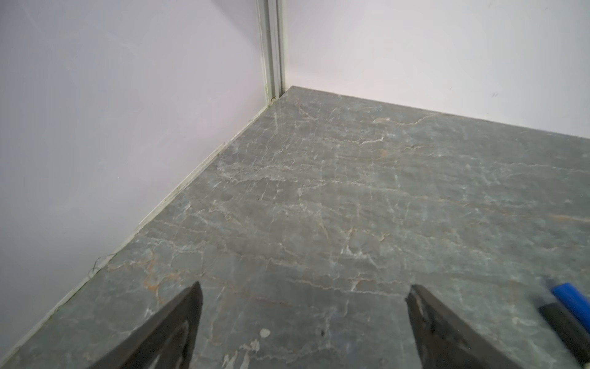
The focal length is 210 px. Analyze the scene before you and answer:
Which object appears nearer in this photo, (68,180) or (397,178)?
(68,180)

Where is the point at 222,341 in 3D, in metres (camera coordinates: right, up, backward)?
(-0.058, -0.112, -0.155)

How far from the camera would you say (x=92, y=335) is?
0.522 ft

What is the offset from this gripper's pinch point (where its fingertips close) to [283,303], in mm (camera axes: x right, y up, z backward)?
(-12, -43, -78)

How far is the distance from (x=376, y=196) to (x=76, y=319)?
0.296 meters

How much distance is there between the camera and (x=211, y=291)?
17.9 cm

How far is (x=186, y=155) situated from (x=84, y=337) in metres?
0.196

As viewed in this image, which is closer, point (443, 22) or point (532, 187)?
point (532, 187)

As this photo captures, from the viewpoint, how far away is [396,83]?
387mm

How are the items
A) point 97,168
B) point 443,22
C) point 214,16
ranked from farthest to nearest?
point 443,22
point 214,16
point 97,168

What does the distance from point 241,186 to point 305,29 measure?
319mm

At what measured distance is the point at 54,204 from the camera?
180 millimetres

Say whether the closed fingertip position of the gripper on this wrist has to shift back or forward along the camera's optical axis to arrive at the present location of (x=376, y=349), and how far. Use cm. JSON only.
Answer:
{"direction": "forward", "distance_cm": 5.7}

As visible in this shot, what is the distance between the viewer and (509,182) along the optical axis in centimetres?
26.3

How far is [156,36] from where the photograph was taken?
0.736ft

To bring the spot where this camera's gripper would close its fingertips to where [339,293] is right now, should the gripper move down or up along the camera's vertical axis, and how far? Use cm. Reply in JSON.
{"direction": "down", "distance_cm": 3.8}

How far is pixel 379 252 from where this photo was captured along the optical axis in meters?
0.202

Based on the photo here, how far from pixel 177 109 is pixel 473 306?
36.2 cm

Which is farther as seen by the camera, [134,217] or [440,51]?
[440,51]

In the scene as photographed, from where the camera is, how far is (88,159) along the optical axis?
0.637 feet

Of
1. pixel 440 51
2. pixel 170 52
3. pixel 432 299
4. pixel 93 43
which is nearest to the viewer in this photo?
pixel 432 299

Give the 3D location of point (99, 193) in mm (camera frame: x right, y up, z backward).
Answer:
(-202, -12, -209)

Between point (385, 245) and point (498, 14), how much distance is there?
0.349m

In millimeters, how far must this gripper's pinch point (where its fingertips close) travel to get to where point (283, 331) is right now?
87

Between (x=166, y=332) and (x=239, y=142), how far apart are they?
280mm

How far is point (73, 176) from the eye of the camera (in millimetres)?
188

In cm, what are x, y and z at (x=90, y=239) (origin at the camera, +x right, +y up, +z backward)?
(-21.0, -5.5, -20.9)
